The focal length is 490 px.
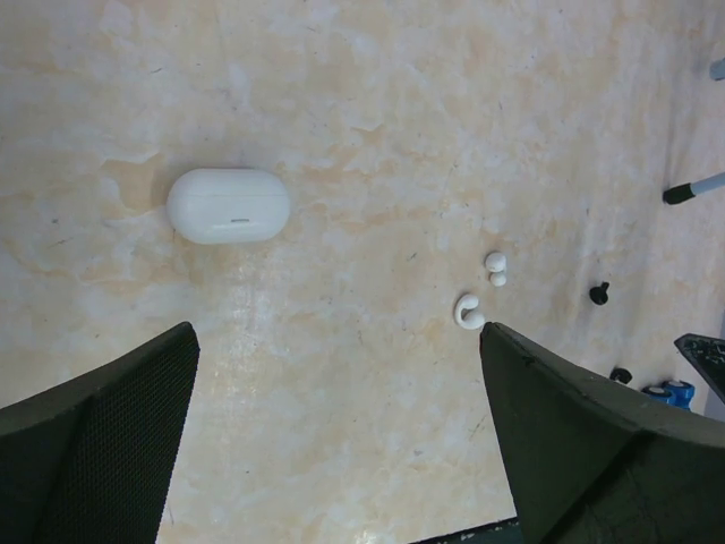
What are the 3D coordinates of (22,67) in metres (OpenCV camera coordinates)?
(-0.155, -0.093, 0.213)

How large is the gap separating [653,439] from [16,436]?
88 millimetres

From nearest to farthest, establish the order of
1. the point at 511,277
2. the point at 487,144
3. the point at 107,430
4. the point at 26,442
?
the point at 26,442 < the point at 107,430 < the point at 487,144 < the point at 511,277

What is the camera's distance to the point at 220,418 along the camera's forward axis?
0.290 metres

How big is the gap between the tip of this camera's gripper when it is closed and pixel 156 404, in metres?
0.056

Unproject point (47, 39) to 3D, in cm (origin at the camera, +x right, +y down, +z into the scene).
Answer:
(-14.6, -10.8, 21.7)

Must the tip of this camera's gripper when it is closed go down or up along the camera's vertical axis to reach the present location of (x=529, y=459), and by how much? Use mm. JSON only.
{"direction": "down", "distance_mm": 24}

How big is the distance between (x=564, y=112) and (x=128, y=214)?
0.377 metres

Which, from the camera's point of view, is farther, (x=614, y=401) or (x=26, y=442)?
(x=614, y=401)

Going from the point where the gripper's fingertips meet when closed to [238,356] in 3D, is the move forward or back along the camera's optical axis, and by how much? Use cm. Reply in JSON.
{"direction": "forward", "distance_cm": 14.3}

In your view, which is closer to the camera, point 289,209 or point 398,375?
point 289,209

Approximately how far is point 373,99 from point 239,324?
170 millimetres

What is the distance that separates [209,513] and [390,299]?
18.2 centimetres

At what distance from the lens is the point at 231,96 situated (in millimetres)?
269

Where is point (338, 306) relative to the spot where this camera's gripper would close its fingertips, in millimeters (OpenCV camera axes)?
(-9, 4, 180)

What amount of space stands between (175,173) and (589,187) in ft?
1.279

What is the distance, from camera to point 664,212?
1.873 ft

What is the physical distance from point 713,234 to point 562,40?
1.280 feet

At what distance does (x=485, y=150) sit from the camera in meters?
0.391

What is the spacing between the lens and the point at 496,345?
13.6 centimetres

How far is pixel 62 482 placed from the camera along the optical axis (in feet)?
0.243

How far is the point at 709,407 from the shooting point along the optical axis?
2.399ft

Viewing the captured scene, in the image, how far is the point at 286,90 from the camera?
288 mm

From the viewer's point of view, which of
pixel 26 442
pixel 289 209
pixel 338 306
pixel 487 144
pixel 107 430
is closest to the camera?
pixel 26 442

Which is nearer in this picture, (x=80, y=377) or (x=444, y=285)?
(x=80, y=377)

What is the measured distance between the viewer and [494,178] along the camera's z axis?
0.401m

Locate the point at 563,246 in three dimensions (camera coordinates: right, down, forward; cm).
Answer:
(18.8, -2.4, 46.8)
